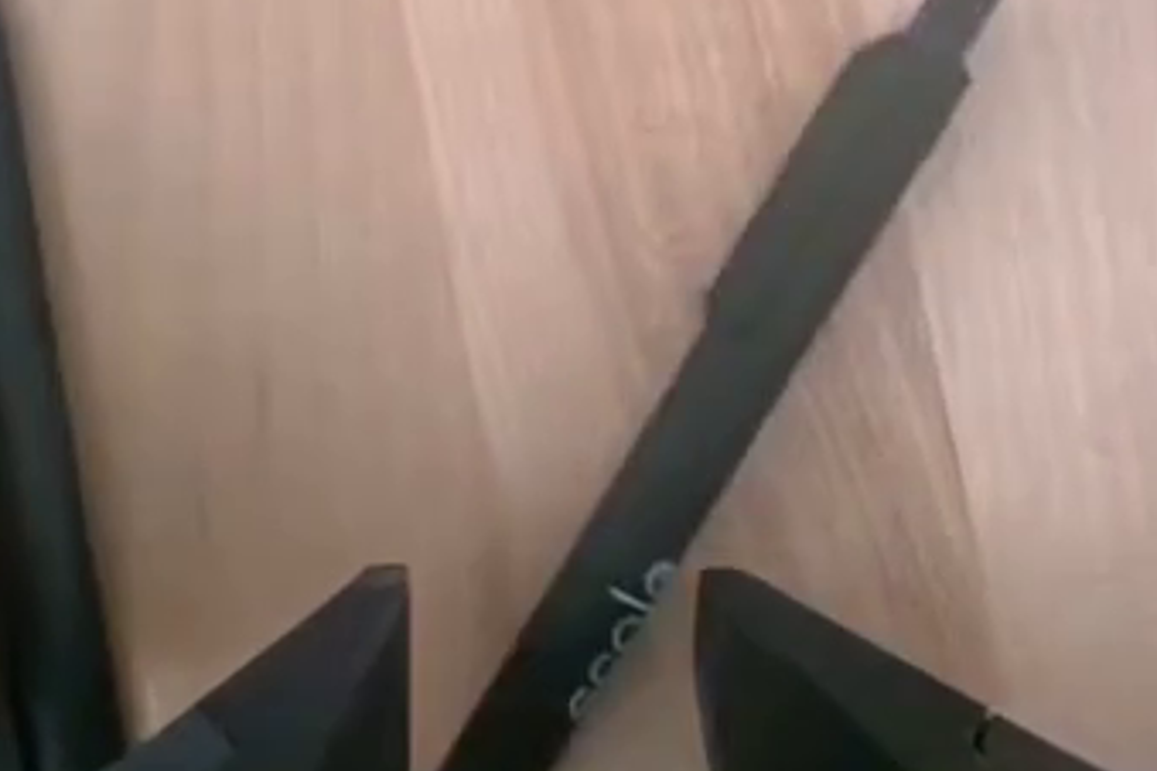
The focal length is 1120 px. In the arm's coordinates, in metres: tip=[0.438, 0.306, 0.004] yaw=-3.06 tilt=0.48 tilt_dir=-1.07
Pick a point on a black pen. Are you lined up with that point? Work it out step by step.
Black pen: pixel (715, 448)
Spot straight below the gripper: (565, 631)
Gap right in the picture ≈ 0.015 m
Gap up in the picture ≈ 0.018 m
Picture right, in the arm's axes = (cos(yaw), sin(yaw)) = (cos(-3.06), sin(-3.06)) = (-0.997, -0.082)
Picture up, in the arm's axes = (-sin(yaw), cos(yaw)) = (0.082, -0.997)
Move = gap right * picture right + gap up * picture up = 0.015 * (-0.997, -0.082) + 0.018 * (0.082, -0.997) = (-0.013, -0.019) m
Target = tip + move = (0.438, 0.306) + (-0.013, -0.019) = (0.425, 0.287) m
Length of the move = sqrt((-0.013)^2 + (-0.019)^2) = 0.023 m
Lined up (within 0.02 m)? 0.023 >= 0.02, so no
